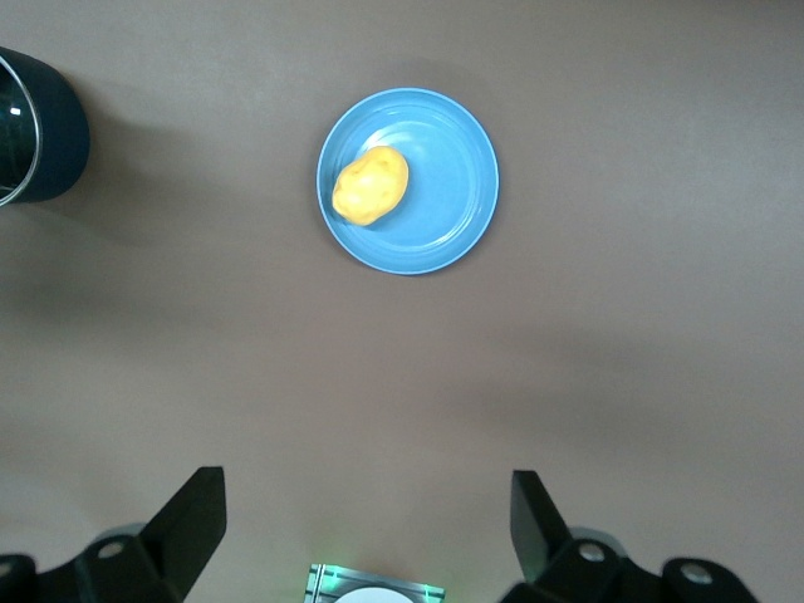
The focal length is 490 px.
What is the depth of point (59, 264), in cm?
58.6
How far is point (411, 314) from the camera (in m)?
0.587
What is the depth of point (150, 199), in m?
0.564
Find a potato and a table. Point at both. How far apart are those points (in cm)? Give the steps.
Potato: pixel (372, 186), depth ≈ 50.2 cm
Table: pixel (603, 364), depth ≈ 59.5 cm
Difference across the image ≈ 34.0 cm
Depth difference = 59.5 − 50.2 = 9.3 cm
Straight-line distance = √(difference across the image² + depth difference²) = √(34.0² + 9.3²) = 35.2 cm
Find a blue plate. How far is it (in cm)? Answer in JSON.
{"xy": [439, 238], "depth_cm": 55.6}
